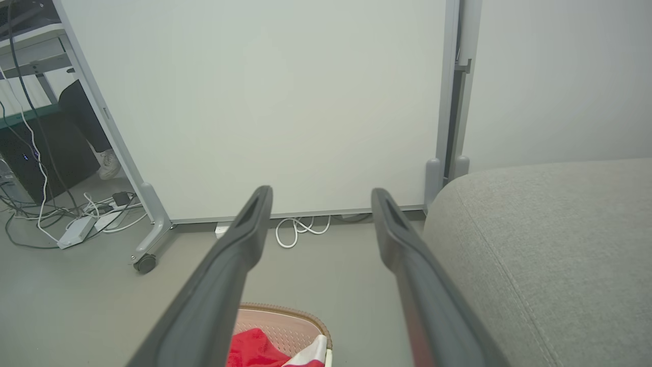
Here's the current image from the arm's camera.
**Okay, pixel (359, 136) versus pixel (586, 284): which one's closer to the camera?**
Pixel (586, 284).

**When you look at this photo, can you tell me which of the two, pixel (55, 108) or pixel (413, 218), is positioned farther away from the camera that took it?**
Pixel (55, 108).

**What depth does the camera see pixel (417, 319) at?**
2.4 inches.

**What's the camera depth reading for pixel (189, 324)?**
2.2 inches.

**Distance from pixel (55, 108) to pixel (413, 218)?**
80.6 inches.

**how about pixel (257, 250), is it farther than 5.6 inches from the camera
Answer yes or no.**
No.

